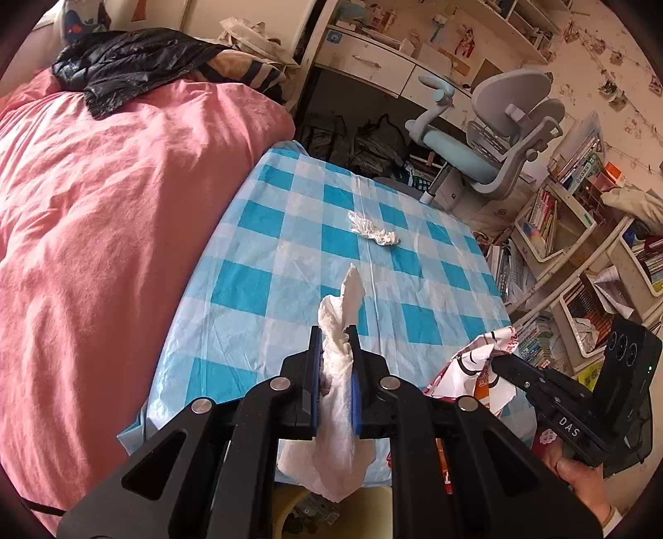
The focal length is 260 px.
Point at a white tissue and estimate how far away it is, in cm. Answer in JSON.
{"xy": [362, 225], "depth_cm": 36.7}
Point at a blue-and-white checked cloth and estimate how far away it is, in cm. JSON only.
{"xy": [281, 248], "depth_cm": 28.9}
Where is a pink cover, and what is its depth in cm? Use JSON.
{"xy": [171, 180], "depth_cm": 23.3}
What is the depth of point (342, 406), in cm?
8.3
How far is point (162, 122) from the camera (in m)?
0.282
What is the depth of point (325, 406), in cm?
8.5
